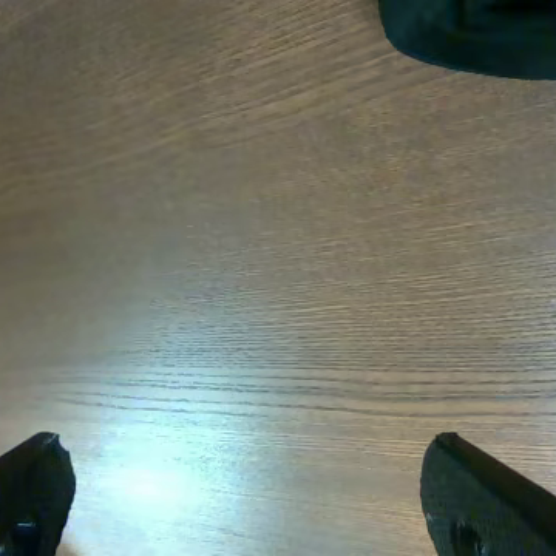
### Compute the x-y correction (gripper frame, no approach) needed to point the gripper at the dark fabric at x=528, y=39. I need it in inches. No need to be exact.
4 in to the right, 3 in up

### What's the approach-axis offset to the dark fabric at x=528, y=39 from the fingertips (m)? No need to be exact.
0.14 m

